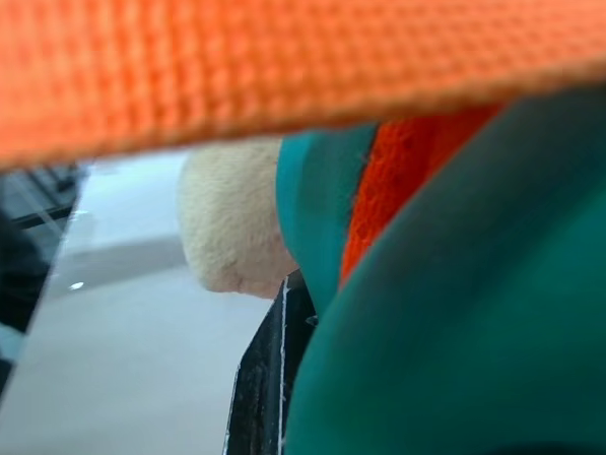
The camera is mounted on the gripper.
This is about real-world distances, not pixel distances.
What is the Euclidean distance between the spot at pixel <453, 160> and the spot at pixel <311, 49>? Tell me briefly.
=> They're about 2.5 cm apart.
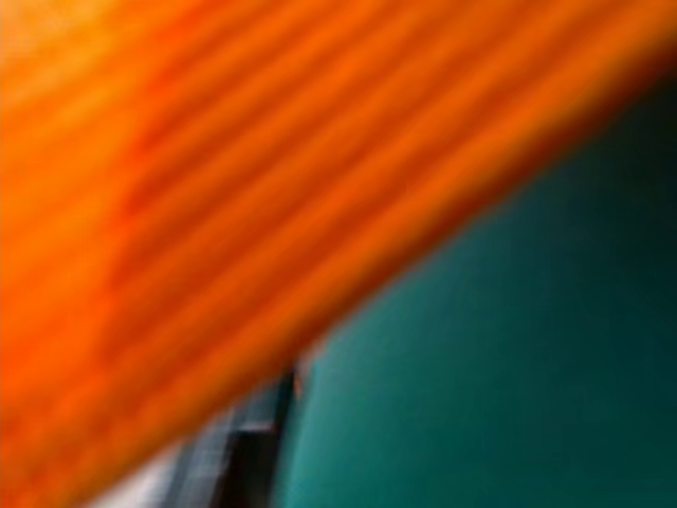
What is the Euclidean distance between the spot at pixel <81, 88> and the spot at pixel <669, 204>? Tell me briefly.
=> They're about 8.8 cm apart.
